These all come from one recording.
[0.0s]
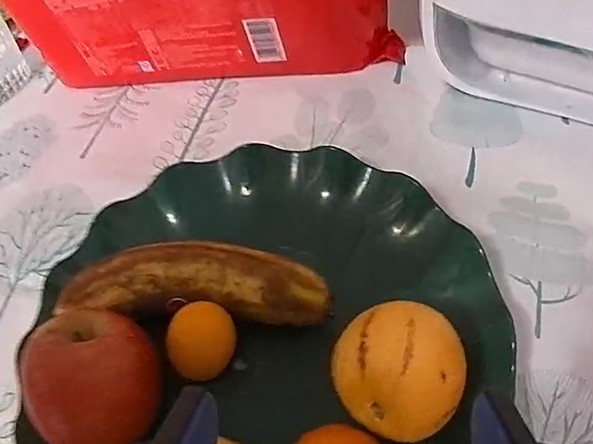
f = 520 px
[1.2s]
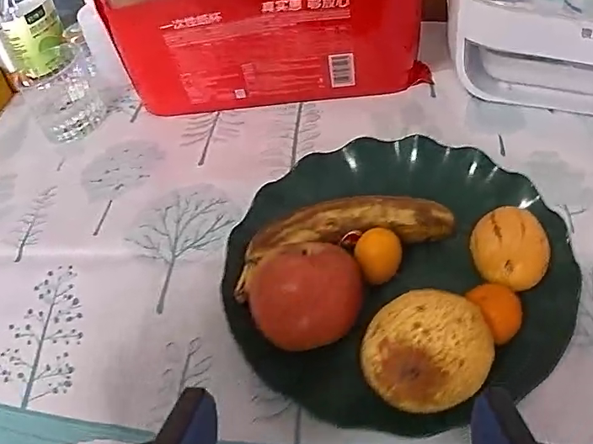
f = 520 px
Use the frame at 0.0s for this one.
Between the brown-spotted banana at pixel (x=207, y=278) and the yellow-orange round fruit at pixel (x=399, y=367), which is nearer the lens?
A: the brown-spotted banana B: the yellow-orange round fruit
B: the yellow-orange round fruit
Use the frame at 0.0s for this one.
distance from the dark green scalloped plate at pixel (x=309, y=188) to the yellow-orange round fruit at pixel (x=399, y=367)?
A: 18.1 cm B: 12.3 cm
B: 12.3 cm
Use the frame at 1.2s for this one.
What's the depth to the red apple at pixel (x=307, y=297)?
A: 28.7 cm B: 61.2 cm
A: 28.7 cm
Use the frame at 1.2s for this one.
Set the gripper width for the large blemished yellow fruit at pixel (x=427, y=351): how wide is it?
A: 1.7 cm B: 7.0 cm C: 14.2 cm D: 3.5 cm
B: 7.0 cm
